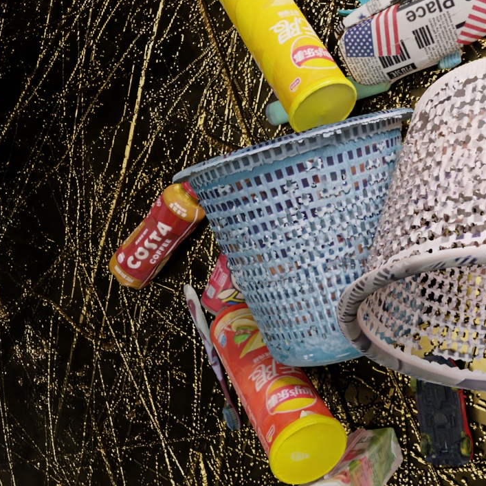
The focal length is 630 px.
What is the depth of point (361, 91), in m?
0.641
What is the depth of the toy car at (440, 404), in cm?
61.0
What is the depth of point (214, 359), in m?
0.759
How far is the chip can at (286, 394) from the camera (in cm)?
63.0
